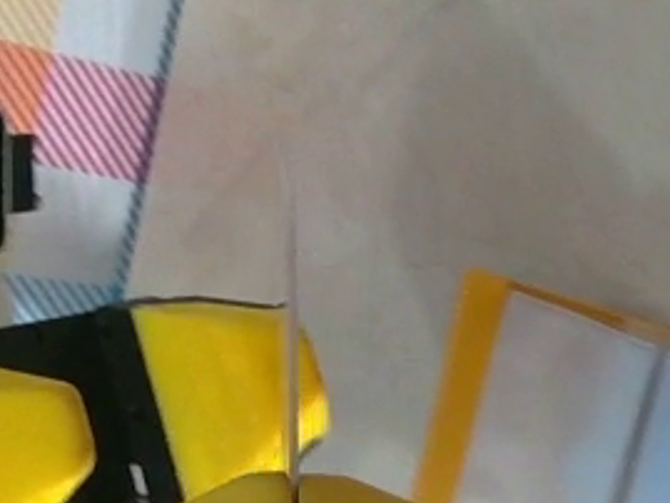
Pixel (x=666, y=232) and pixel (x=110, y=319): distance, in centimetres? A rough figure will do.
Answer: 18 cm
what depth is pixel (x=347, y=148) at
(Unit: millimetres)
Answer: 492 mm
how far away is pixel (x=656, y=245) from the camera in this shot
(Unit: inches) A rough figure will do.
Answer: 13 in
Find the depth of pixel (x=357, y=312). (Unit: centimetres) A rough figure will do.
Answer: 47 cm
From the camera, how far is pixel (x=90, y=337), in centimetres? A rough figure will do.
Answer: 27 cm
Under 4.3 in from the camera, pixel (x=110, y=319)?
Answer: nope
